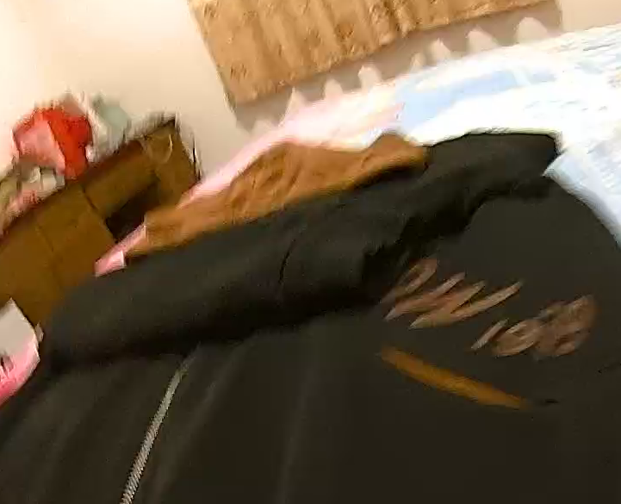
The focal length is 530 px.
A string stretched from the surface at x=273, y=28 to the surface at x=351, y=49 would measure 36.3 cm.
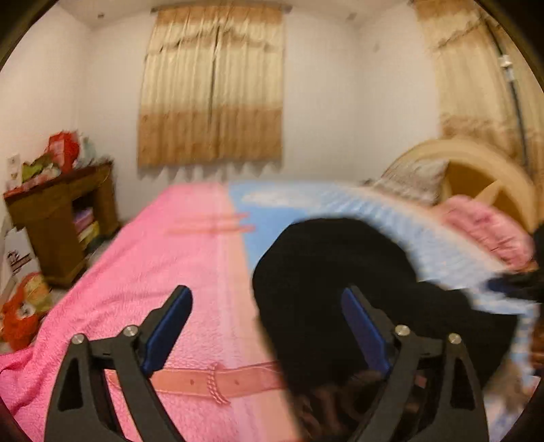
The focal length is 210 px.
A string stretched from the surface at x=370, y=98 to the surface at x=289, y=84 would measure 87.7 cm.
